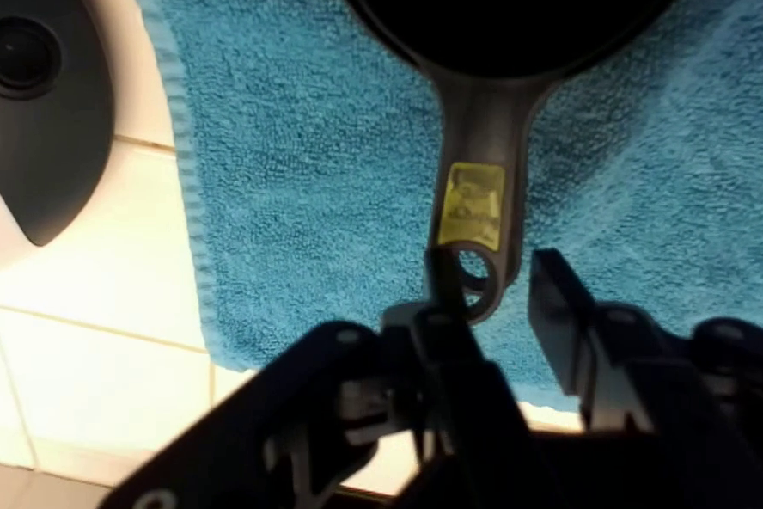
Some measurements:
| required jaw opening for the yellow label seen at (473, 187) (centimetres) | 1.5 |
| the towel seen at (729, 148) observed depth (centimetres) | 19.8 |
